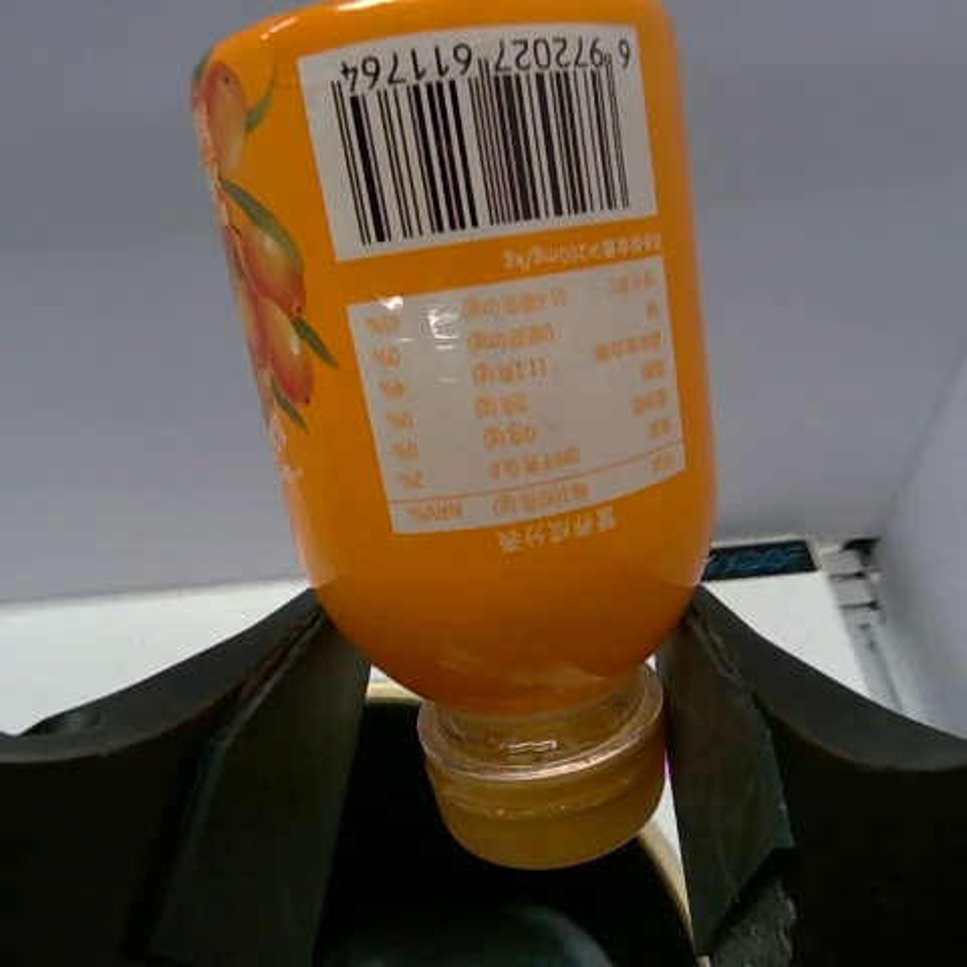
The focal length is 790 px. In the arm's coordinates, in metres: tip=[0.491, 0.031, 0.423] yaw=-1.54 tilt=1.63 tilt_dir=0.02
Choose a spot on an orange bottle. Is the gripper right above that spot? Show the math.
Orange bottle: pixel (452, 180)
Going straight down, the gripper lands at: (515, 583)
Error right in the image: about 0.002 m
Error up in the image: about -0.010 m, ignoring height (the point only appears above the landing spot because of the viewpoint)
Image right, in the arm's axes = (cos(yaw), sin(yaw)) = (cos(-1.54), sin(-1.54)) = (0.031, -1.000)
Image up, in the arm's axes = (-sin(yaw), cos(yaw)) = (1.000, 0.031)
Move = error right * image right + error up * image up = 0.002 * (0.031, -1.000) + (-0.010) * (1.000, 0.031) = (-0.010, -0.002) m
Goal = tip + move = (0.491, 0.031) + (-0.010, -0.002) = (0.481, 0.029) m
Length of the move = sqrt((-0.010)^2 + (-0.002)^2) = 0.010 m
Lined up (within 0.02 m)? 0.010 < 0.02, so yes
